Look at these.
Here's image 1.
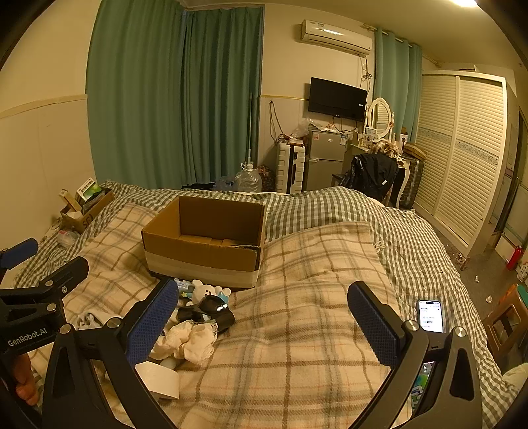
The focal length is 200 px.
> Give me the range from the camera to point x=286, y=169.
Around 81.0 inches.
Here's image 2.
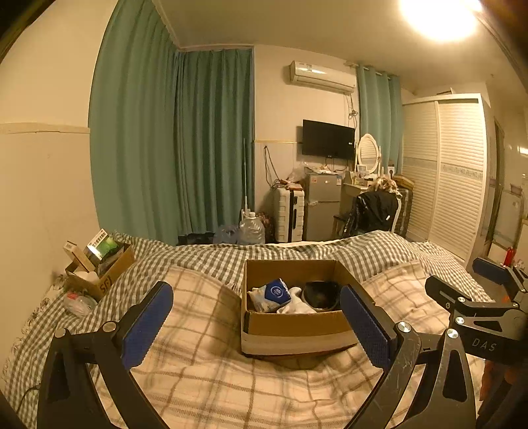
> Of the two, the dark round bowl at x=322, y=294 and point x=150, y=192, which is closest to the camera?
The dark round bowl at x=322, y=294.
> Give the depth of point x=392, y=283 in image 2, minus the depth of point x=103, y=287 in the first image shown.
5.7 inches.
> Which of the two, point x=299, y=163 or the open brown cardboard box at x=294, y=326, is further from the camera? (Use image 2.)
Point x=299, y=163.
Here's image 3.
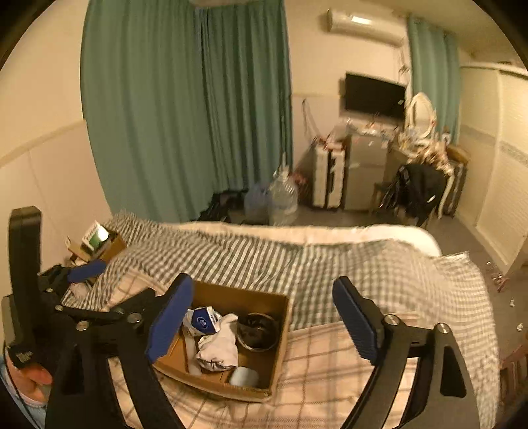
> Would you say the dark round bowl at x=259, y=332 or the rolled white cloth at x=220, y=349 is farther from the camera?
The dark round bowl.
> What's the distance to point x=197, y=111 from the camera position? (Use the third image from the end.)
Around 82.9 inches.
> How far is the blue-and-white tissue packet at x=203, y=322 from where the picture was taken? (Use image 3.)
Around 13.2 inches.
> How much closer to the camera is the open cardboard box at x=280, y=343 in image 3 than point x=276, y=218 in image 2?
76.6 inches.
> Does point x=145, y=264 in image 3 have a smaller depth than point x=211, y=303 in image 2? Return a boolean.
False
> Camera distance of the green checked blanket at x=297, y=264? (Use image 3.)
Around 19.9 inches.
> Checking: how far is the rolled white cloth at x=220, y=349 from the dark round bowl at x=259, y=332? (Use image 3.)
Around 3.3 inches.
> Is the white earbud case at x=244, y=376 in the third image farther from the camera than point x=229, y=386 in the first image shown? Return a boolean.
True
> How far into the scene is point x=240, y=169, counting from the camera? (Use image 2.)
Around 92.7 inches.
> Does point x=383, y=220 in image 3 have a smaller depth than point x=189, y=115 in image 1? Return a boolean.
True
